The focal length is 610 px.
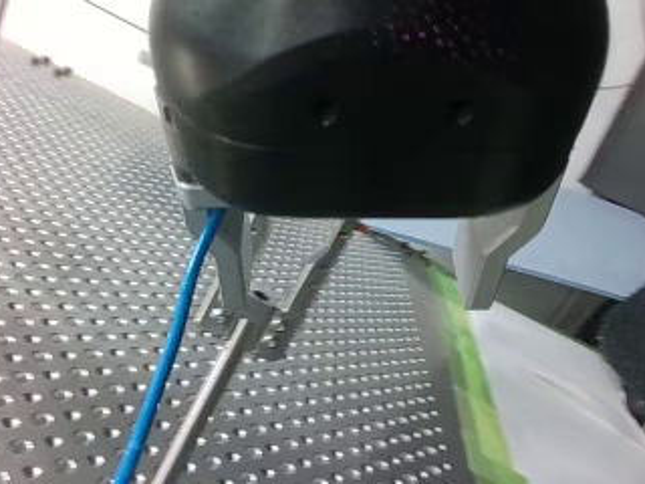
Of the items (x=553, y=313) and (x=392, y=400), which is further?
(x=553, y=313)

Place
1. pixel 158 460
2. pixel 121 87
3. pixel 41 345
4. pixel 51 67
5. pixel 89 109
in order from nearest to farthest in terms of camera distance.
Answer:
pixel 158 460, pixel 41 345, pixel 89 109, pixel 51 67, pixel 121 87

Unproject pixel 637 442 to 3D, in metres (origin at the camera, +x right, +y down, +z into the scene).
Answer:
(0.351, 0.223, 0.683)

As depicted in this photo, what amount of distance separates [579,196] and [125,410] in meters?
1.154

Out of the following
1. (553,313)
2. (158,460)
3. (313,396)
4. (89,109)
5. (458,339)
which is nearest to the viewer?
(158,460)

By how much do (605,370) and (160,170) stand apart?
25.18 inches

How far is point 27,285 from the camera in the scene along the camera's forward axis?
35.8cm

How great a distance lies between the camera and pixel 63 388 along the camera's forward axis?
0.300 metres

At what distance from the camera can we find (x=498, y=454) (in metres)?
0.454

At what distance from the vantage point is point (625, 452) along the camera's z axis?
2.039ft

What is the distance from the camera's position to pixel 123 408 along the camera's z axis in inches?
12.22

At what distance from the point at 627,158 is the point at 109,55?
1.105 metres

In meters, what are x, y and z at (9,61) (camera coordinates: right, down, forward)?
(-0.367, -0.211, 0.720)

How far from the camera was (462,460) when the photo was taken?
42.2 cm

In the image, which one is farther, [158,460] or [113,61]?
[113,61]

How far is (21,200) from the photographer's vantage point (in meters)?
0.446

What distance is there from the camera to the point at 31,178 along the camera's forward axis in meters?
0.484

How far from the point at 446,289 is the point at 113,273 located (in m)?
0.458

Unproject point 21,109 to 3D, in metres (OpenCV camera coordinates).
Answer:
(-0.297, -0.130, 0.605)

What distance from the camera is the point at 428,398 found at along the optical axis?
18.94 inches

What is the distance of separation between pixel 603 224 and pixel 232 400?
971 mm

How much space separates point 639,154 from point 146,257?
3.974ft

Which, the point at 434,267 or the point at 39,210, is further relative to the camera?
the point at 434,267
